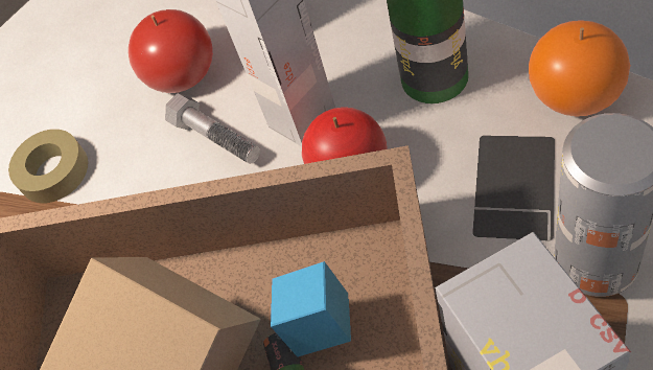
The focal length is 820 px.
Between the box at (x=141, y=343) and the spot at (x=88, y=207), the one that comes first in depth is the box at (x=141, y=343).
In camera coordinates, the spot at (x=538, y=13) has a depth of one hundred eighty-five centimetres.
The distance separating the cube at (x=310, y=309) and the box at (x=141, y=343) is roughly eleven centimetres.
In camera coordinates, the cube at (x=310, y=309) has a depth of fifty-one centimetres.
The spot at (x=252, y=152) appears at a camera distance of sixty-four centimetres.
